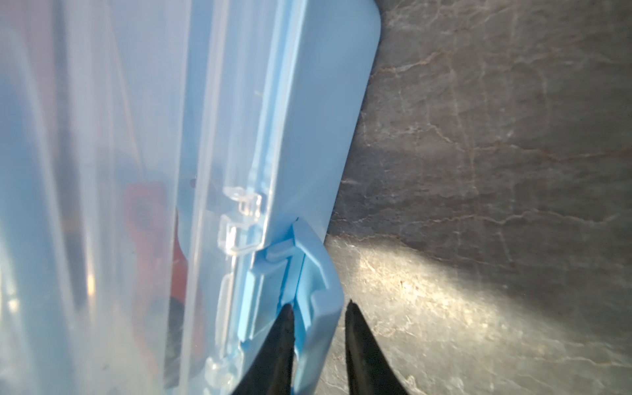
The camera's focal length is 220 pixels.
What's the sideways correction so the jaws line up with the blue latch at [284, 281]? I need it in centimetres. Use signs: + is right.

-1.4

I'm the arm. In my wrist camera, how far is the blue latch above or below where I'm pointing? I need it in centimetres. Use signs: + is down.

-1.4

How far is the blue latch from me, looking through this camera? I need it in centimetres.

9.5

